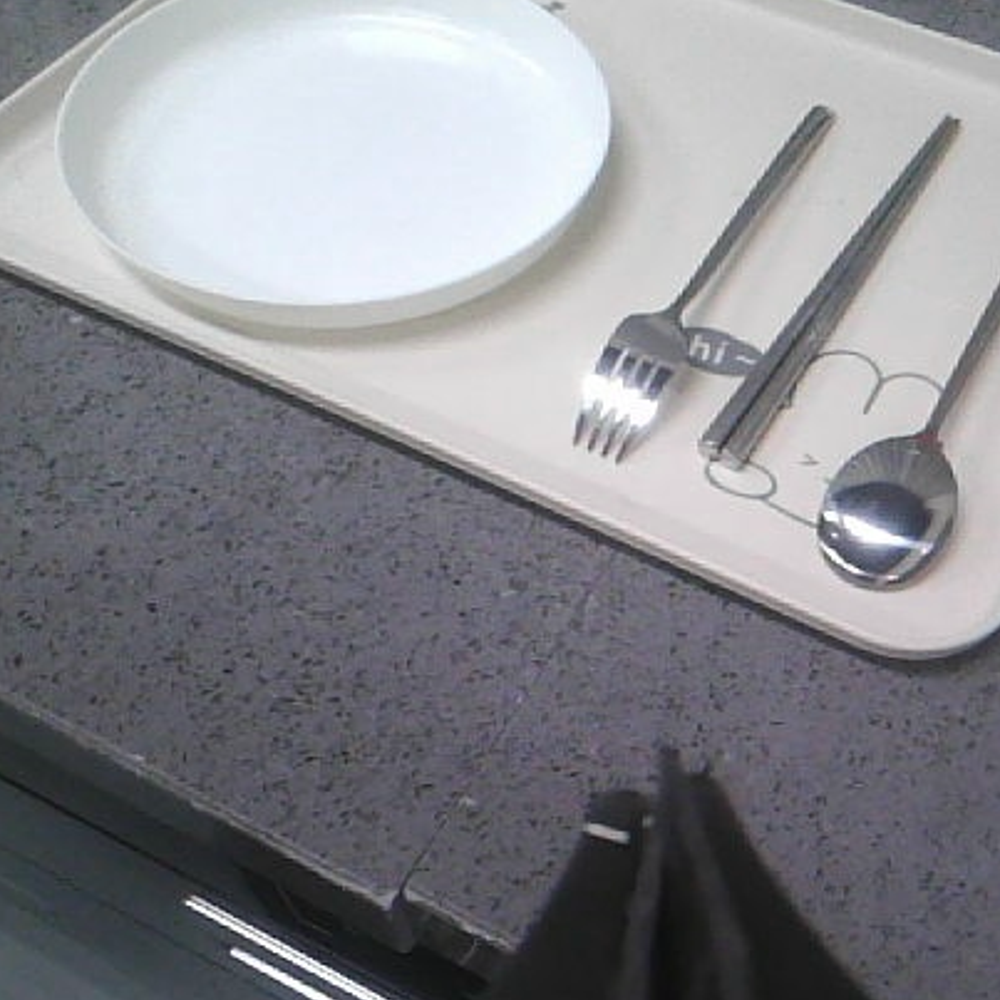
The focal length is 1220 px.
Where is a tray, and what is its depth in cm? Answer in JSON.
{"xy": [713, 63], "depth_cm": 46.9}
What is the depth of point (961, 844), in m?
0.301
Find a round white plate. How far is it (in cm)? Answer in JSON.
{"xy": [316, 152], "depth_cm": 42.7}
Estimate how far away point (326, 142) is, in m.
0.430
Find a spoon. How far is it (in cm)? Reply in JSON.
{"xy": [889, 504], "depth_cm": 34.3}
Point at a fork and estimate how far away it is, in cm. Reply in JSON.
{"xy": [646, 348], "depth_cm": 37.0}
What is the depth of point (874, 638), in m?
0.318
